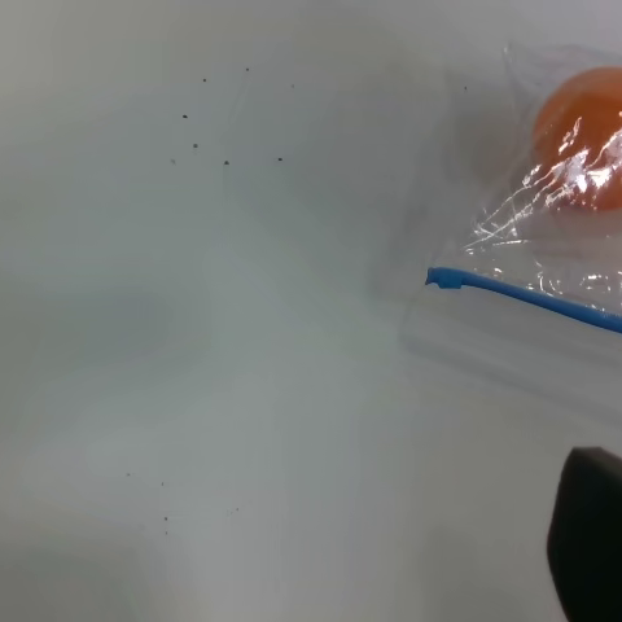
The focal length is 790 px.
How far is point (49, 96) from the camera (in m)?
0.481
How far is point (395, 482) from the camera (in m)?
0.399
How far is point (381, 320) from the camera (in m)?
0.433
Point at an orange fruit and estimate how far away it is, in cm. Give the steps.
Position in the image: (581, 122)
Edges: (579, 75), (579, 206)
Span in the image = 206 - 75 = 131 px
Real span ≈ 7.6 cm
Distance = focal length · real span / span in the image = 790 · 7.6 / 131 = 45.8 cm
